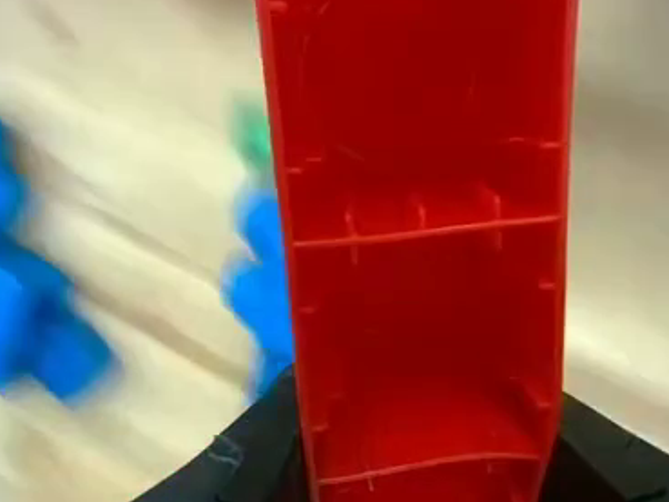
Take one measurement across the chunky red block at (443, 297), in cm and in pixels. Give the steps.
Real size ≈ 3.5 cm
Edge pixels: (290, 297), (564, 297)
Size in the image = 564 - 290 = 274 px
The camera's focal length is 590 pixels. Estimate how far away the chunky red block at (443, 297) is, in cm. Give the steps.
Depth = focal length * real size / size in the image = 590 * 3.5 / 274 = 7.5 cm
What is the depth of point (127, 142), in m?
0.290
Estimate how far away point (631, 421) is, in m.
0.236
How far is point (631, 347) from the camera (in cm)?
23.2
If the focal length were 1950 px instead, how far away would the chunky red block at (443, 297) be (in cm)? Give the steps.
Depth = focal length * real size / size in the image = 1950 * 3.5 / 274 = 24.9 cm
